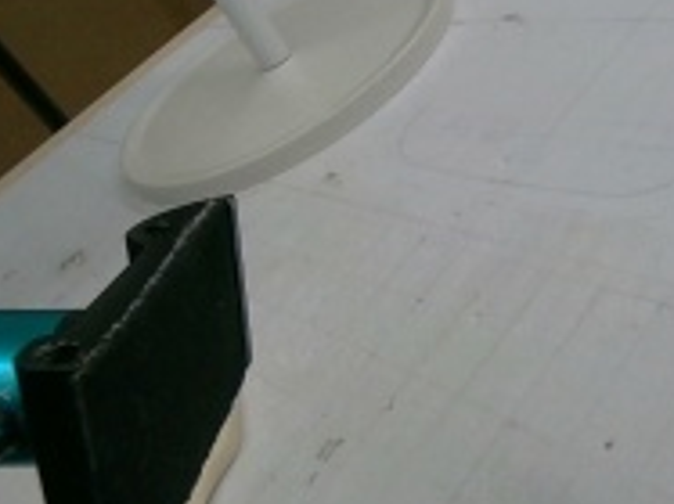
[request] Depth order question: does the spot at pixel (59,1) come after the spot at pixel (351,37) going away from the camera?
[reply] yes
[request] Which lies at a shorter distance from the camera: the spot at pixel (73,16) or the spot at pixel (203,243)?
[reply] Should be the spot at pixel (203,243).
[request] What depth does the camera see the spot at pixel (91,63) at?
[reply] I'd say 195.1 cm.
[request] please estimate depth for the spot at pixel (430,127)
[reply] 33.2 cm.
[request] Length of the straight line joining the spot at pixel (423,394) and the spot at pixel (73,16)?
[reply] Around 188.4 cm.
